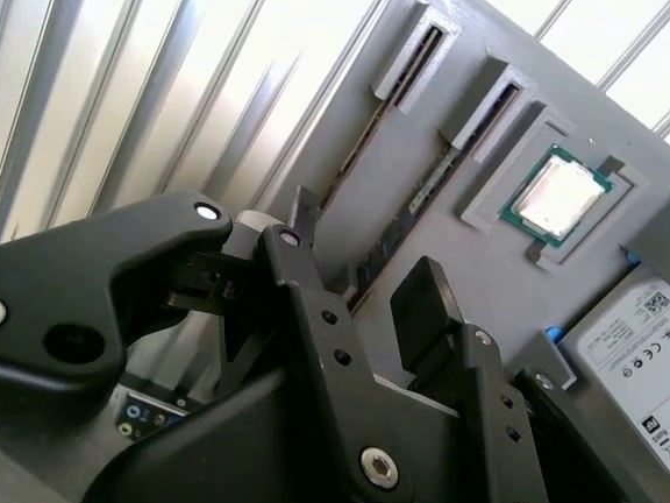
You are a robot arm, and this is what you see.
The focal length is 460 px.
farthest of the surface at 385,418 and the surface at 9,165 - the surface at 9,165
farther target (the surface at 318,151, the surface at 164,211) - the surface at 318,151
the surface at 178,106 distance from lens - 0.197 m
